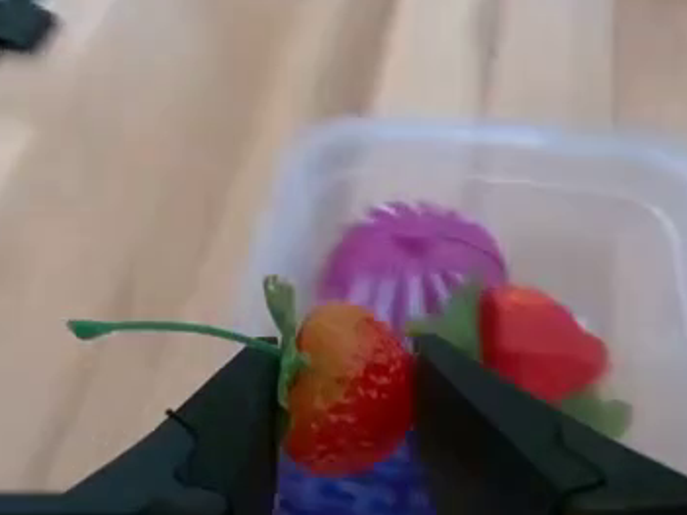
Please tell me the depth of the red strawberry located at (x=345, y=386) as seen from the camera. About 3.8 inches
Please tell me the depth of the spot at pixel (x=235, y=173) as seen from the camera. About 9.8 inches
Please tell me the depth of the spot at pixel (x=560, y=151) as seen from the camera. About 7.4 inches
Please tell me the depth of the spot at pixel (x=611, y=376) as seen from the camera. About 8.0 inches
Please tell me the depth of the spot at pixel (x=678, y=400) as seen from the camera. About 7.8 inches
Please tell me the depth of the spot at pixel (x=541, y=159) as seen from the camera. About 7.5 inches
